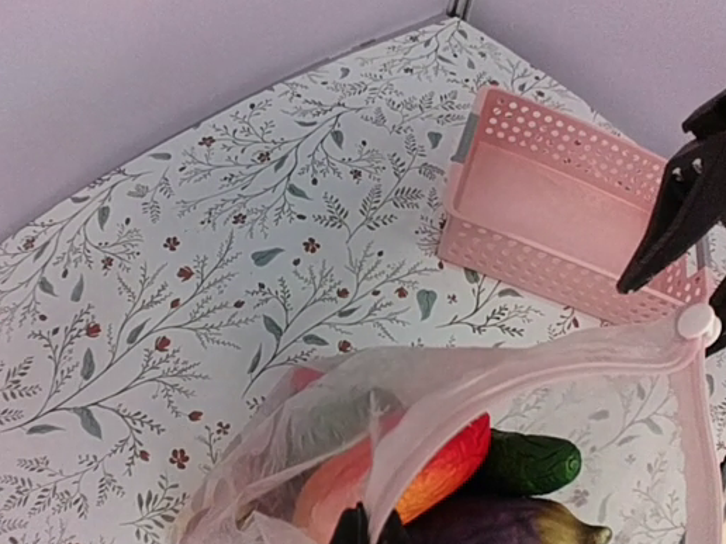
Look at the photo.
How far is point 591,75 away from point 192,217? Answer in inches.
approx. 24.9 inches
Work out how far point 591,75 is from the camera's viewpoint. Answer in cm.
approx. 66.9 centimetres
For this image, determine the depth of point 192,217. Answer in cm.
approx. 47.6 centimetres
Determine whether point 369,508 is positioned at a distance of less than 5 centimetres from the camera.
no
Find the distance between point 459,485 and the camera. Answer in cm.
approx. 20.6 centimetres
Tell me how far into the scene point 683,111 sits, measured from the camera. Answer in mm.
approx. 577 millimetres
